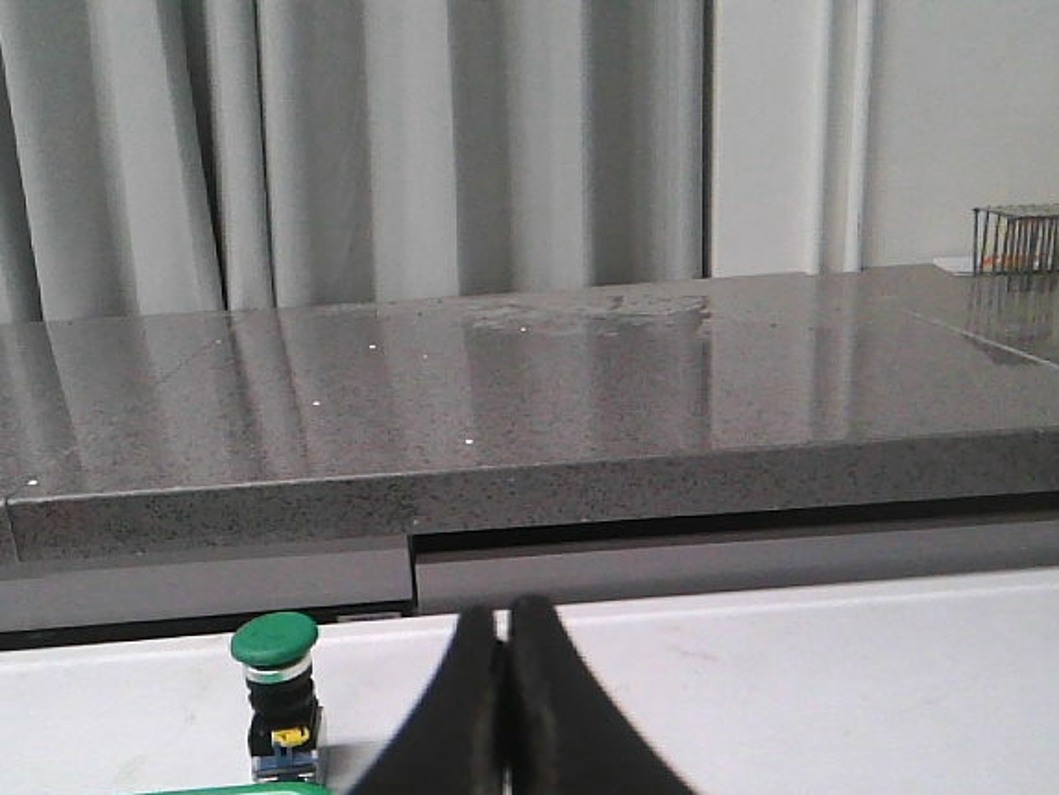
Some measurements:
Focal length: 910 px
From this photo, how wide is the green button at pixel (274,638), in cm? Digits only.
3.7
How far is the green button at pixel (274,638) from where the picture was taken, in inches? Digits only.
15.7
